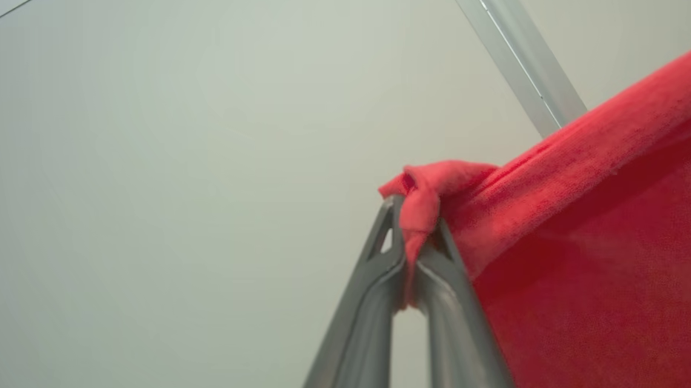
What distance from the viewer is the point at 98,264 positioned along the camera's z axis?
1.583 feet

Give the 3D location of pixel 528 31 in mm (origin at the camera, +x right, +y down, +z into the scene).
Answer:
(248, -223, 452)

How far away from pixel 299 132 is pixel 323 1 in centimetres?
18.0

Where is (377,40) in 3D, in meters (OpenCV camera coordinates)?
(0.043, -0.206, 0.473)

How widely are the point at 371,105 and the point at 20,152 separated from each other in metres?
0.444

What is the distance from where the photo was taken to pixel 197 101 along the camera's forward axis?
19.29 inches

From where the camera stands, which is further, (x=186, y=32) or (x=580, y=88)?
(x=186, y=32)

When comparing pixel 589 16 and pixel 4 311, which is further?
pixel 4 311

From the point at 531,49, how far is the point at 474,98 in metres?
0.105

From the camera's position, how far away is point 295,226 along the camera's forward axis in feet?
1.543

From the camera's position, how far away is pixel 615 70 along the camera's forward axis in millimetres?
437

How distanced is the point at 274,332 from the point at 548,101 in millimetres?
465

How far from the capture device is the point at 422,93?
464mm

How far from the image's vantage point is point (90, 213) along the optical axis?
1.599 feet

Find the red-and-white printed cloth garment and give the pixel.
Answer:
(665, 265)

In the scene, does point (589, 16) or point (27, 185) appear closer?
point (589, 16)

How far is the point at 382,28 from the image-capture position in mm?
472

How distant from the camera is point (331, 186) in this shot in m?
0.470
